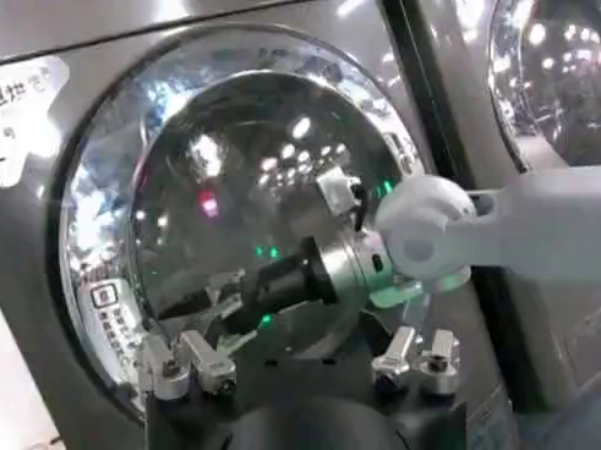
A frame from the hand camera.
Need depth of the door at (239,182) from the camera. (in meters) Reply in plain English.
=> The door at (239,182) has a depth from the camera of 0.547 meters.
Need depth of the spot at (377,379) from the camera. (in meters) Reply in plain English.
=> The spot at (377,379) has a depth from the camera of 0.145 meters.
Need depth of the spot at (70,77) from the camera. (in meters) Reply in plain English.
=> The spot at (70,77) has a depth from the camera of 0.455 meters.
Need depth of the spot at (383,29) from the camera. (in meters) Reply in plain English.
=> The spot at (383,29) has a depth from the camera of 0.705 meters.
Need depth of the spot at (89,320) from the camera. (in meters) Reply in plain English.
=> The spot at (89,320) has a depth from the camera of 0.457 meters.
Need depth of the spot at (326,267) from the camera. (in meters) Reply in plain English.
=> The spot at (326,267) has a depth from the camera of 0.369 meters.
